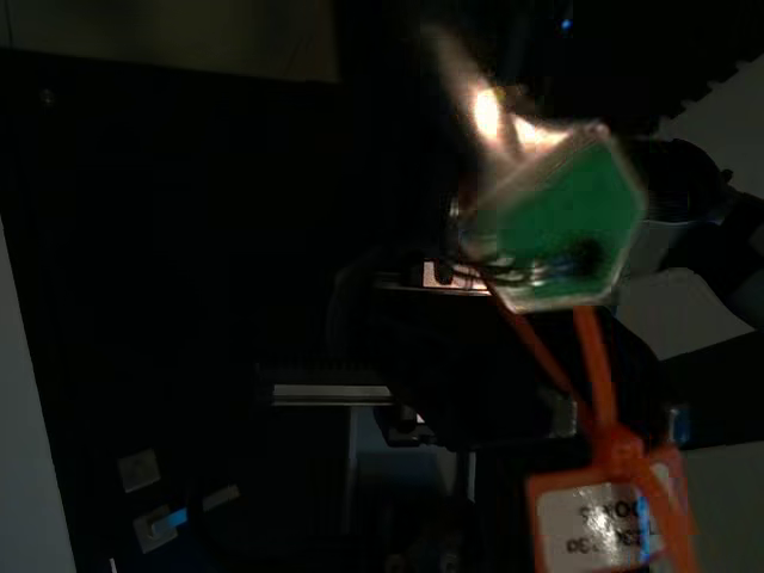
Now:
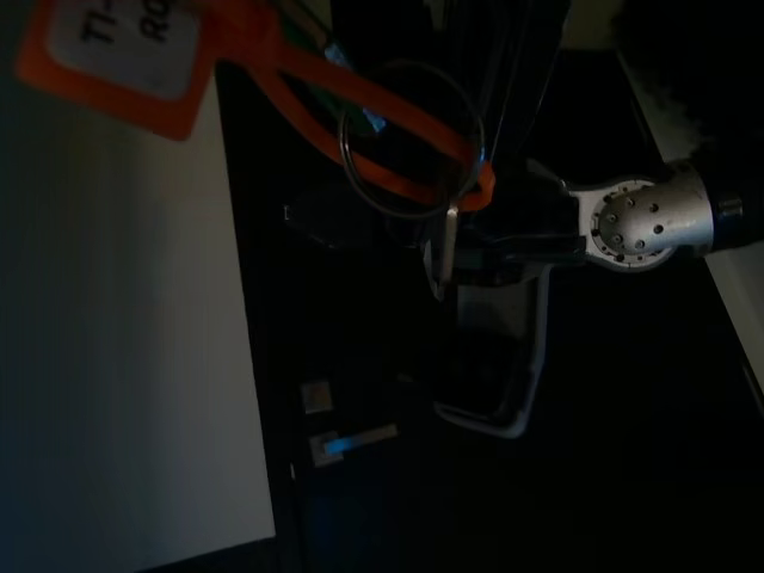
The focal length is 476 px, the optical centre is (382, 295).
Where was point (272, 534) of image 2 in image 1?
out of view
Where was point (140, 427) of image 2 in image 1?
out of view
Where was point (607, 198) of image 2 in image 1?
moved
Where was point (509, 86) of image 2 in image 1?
moved
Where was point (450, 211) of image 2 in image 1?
moved
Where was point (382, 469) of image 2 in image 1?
[225, 536]
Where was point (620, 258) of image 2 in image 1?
moved
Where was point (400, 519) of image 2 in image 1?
out of view
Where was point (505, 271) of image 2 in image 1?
moved
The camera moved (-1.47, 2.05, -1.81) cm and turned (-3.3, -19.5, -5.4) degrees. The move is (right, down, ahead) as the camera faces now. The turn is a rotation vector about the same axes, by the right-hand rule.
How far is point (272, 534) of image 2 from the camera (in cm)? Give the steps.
In image 1: out of view, so can't triangulate
Depth by eye: about 80.0 cm
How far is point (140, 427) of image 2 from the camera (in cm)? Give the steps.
In image 1: out of view, so can't triangulate
Depth by eye: about 82.8 cm
